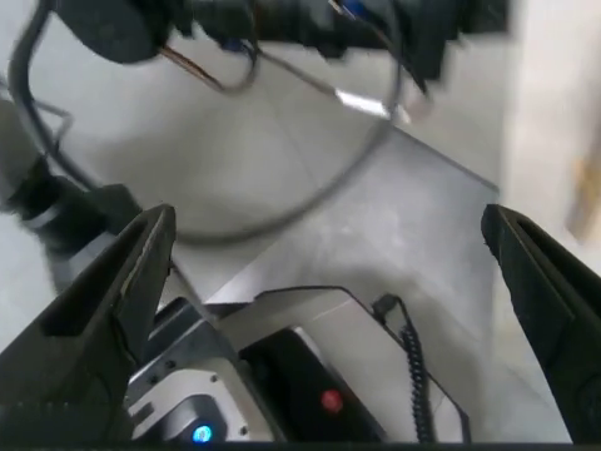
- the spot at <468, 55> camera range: 0.54 metres
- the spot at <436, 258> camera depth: 0.85 metres
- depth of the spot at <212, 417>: 0.47 metres
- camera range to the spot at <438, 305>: 0.81 metres
